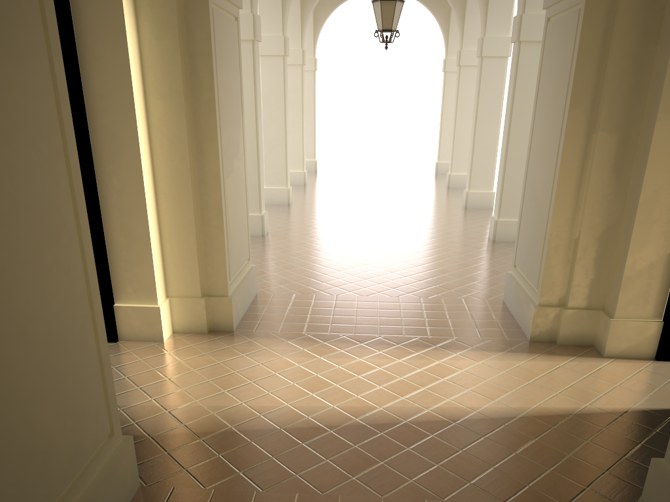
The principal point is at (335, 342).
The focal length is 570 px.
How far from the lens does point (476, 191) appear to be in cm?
1484

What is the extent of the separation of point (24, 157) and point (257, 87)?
29.3 feet

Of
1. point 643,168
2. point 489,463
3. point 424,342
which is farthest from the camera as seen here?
point 424,342

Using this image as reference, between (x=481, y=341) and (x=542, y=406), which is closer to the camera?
(x=542, y=406)

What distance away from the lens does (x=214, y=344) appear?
6533 mm

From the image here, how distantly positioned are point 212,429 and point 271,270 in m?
4.89

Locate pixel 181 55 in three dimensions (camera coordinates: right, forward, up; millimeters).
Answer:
(-1539, 5749, 2883)

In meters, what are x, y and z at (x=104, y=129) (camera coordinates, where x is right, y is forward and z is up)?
(-2.31, 5.74, 2.14)

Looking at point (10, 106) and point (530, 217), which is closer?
point (10, 106)

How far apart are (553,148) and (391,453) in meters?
3.94

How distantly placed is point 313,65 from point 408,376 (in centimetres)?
1835

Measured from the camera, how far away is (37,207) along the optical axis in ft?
9.30

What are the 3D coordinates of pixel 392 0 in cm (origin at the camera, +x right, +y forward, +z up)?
(83, 835, 498)

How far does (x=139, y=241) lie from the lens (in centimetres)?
617

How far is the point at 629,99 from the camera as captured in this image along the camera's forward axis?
5.61m

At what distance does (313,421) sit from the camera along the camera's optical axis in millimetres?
4976

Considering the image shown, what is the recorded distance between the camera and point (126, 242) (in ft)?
20.3

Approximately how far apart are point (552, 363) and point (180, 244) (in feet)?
14.1

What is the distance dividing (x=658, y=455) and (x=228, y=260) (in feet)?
15.7

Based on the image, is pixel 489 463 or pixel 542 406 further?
pixel 542 406

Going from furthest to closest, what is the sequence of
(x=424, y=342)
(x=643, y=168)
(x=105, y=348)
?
(x=424, y=342), (x=643, y=168), (x=105, y=348)

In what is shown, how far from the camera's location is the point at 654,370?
5.99 metres

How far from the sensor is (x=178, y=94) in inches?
230
